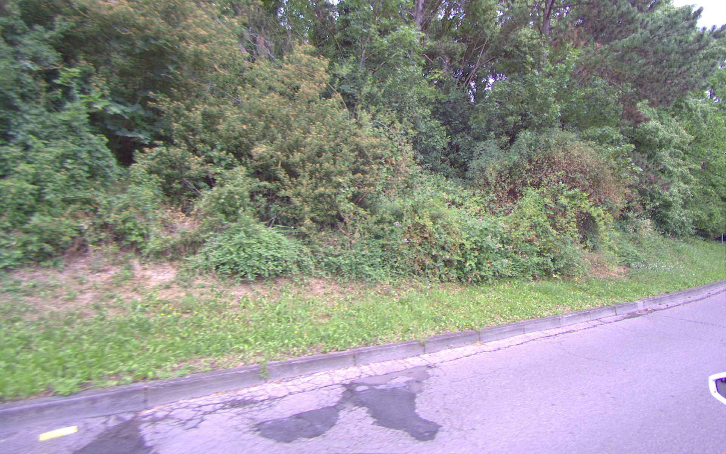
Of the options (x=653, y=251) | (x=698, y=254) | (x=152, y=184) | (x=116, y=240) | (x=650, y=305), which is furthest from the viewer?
(x=698, y=254)

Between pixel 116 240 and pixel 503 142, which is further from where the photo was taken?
pixel 503 142

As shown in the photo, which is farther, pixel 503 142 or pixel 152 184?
pixel 503 142

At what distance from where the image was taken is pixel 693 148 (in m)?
21.7

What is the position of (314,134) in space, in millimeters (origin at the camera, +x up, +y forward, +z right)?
(1496, 6058, -834)

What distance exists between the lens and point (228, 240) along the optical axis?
5384mm

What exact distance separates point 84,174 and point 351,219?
3.92m

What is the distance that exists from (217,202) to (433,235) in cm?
377

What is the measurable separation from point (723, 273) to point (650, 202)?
3.35m

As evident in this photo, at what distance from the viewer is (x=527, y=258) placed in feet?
27.2

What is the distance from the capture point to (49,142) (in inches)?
193

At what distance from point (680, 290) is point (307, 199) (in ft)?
33.4

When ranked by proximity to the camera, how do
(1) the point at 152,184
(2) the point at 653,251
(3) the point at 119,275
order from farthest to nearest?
1. (2) the point at 653,251
2. (1) the point at 152,184
3. (3) the point at 119,275

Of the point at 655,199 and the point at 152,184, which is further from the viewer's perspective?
the point at 655,199

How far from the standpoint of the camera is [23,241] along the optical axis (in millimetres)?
4496

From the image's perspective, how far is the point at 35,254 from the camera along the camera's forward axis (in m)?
4.51

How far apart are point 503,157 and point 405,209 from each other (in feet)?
15.1

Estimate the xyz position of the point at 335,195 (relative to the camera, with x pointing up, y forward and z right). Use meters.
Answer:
(0.56, 6.32, -0.52)

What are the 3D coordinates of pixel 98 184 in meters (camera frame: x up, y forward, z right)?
(0.61, 5.24, -3.76)

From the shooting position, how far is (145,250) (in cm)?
520

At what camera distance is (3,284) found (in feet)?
12.8

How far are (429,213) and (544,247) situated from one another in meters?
3.04

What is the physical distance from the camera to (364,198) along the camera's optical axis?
279 inches
